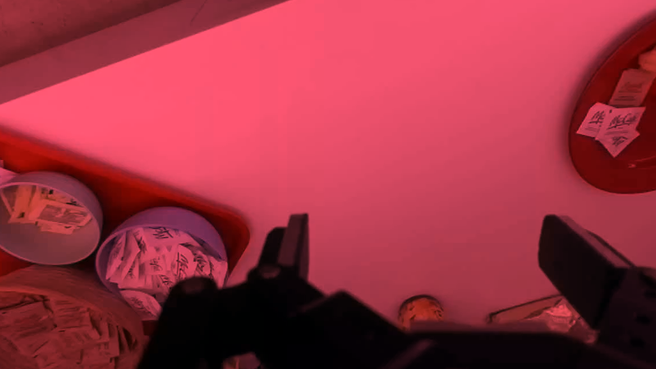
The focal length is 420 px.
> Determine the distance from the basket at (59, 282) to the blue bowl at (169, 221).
14.6cm
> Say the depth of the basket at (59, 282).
49.6cm
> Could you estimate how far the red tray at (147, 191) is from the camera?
52.9cm
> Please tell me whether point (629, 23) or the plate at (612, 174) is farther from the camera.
the plate at (612, 174)
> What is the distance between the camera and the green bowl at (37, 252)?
51.6cm
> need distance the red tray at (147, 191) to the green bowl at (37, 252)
14.2cm
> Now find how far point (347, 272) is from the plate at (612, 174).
40.3cm
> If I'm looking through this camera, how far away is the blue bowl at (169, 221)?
48.4cm
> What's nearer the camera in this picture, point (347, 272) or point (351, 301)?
point (351, 301)
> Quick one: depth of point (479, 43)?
46.3cm
